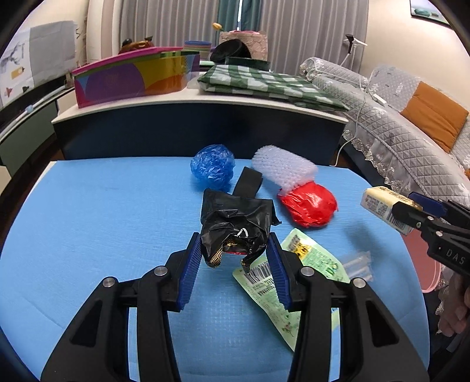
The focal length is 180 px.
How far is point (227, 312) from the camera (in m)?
0.137
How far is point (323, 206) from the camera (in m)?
0.207
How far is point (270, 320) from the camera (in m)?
0.133
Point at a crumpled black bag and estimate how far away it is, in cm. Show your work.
Position in the image: (235, 223)
Endpoints: (202, 226), (268, 238)
Size in pixels = √((268 - 202)² + (238 - 226)²) = 67 px
Real size ≈ 4.5 cm
Distance = focal length · real size / size in pixels = 180 · 4.5 / 67 = 12.1 cm
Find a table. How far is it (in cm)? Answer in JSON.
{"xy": [103, 220], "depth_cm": 18.8}
